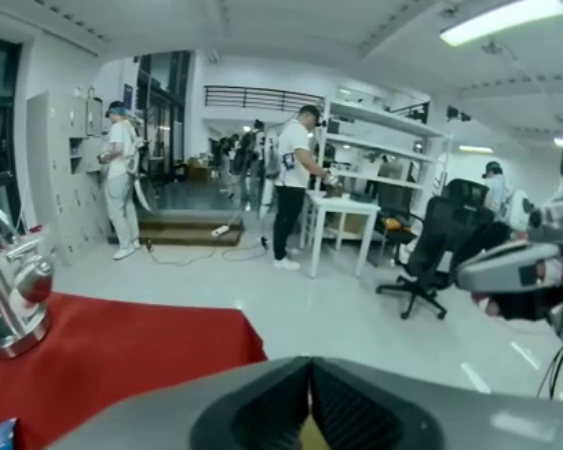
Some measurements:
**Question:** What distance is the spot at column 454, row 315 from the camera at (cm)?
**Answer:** ~141.3 cm

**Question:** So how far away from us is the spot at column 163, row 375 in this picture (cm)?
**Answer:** ~22.2 cm

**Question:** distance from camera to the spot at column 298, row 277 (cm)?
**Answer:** ~197.8 cm

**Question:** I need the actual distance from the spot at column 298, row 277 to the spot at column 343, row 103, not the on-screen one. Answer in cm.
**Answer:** ~206.7 cm

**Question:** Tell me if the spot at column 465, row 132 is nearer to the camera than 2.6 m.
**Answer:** no

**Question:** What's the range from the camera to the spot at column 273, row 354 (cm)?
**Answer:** ~109.4 cm

